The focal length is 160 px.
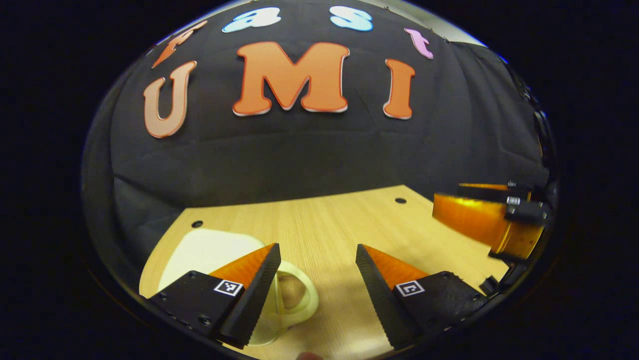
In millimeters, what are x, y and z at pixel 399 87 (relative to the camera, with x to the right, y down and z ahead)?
(337, -455, 493)

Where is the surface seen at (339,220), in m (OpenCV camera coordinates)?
(0.072, 0.150, 0.549)

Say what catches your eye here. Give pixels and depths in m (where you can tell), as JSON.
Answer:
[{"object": "cream suitcase", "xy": [209, 247]}, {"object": "wooden table", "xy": [339, 224], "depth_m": 0.528}]

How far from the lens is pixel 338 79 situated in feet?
1.45

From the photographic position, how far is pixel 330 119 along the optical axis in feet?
1.71

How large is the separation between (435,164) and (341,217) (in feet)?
2.22

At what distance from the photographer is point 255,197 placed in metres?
0.62

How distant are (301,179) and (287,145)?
6.35 inches

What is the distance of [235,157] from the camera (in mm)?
515

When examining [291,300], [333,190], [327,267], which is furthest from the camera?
[333,190]

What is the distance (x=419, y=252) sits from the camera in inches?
14.52

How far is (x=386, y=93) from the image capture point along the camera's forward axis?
1.648ft

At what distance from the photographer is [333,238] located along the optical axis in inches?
18.54

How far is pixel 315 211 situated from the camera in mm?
606

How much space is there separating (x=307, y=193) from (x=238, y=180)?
0.28 meters

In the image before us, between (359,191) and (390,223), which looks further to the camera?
(359,191)

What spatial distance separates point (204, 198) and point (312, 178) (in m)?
0.49

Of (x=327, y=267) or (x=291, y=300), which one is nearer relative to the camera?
(x=291, y=300)
